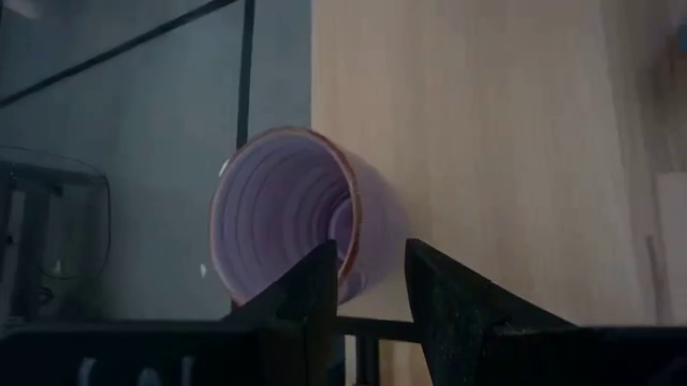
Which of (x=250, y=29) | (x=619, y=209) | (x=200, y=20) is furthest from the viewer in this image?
(x=200, y=20)

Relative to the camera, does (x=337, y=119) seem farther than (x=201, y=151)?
No

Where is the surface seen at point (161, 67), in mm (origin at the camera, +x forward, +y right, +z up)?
(2049, -1096, 772)

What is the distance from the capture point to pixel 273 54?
1635 millimetres

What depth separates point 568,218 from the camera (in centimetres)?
18.7

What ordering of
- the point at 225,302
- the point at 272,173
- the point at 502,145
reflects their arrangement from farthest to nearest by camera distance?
1. the point at 225,302
2. the point at 502,145
3. the point at 272,173

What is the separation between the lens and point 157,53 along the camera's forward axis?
2084mm

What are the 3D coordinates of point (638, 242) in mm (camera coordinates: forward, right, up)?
(172, 146, -23)

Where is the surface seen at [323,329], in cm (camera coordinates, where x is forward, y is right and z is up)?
(7.6, -0.5, -2.9)

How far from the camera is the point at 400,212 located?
0.232 metres

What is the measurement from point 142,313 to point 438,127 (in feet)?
6.845

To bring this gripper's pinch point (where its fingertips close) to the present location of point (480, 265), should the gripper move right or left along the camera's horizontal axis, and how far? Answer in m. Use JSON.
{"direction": "right", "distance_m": 0.069}

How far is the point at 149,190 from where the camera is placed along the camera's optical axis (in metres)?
1.950

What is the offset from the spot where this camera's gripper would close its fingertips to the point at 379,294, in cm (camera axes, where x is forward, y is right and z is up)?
(12.2, 1.2, -4.6)

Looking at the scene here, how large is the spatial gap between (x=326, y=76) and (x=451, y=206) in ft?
0.470

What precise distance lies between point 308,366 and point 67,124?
10.489 ft

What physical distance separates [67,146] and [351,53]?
2.954m

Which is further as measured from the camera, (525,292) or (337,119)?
(337,119)

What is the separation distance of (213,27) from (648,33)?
207.8 cm

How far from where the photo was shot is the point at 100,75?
2.364m

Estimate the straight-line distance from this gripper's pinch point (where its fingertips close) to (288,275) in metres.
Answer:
0.038

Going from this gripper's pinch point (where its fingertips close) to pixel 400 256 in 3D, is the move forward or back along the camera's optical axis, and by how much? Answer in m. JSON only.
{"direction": "forward", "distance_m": 0.118}

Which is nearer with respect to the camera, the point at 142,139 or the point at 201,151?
the point at 201,151

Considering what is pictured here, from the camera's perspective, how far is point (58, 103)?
2.587m

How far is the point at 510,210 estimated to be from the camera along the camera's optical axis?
201 mm

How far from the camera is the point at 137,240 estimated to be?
1.941 metres

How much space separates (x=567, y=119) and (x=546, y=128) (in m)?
0.011
